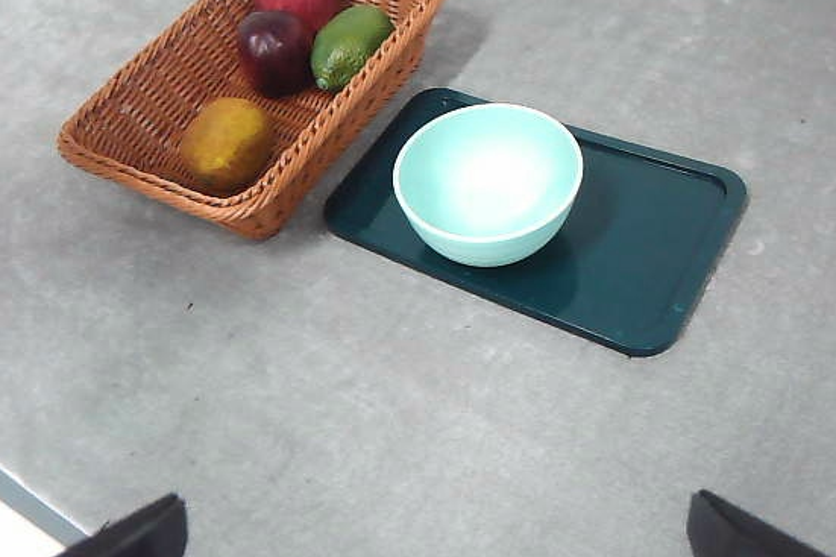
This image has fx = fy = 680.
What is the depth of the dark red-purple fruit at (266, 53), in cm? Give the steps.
Actual size ~ 5.4 cm
Edges: (240, 53), (310, 53)
Size in the image = 310 - 240 = 70 px
Depth = focal length * actual size / size in the image = 680 * 5.4 / 70 = 52.5 cm
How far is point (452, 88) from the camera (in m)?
0.569
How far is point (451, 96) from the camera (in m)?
0.559
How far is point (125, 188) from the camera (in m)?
0.554
